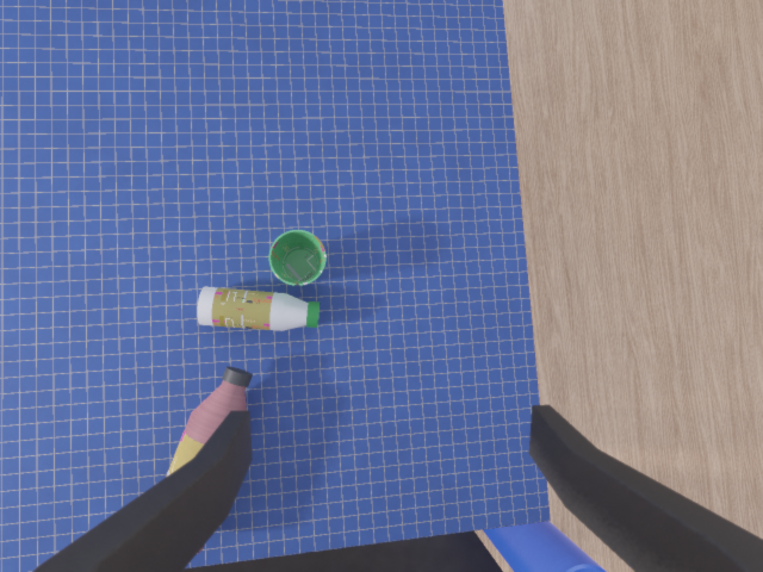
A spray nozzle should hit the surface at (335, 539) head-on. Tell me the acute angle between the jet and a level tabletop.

About 90 deg

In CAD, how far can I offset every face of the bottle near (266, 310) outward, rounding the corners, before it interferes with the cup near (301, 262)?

About 0.014 meters

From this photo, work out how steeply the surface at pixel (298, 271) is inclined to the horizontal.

About 0 deg

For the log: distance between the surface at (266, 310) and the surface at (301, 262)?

About 0.079 meters

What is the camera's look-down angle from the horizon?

About 81 deg

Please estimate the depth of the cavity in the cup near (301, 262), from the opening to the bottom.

About 0.062 meters

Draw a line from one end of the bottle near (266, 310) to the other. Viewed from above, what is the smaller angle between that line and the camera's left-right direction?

About 5 deg

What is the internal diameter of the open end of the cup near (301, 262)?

About 0.056 meters

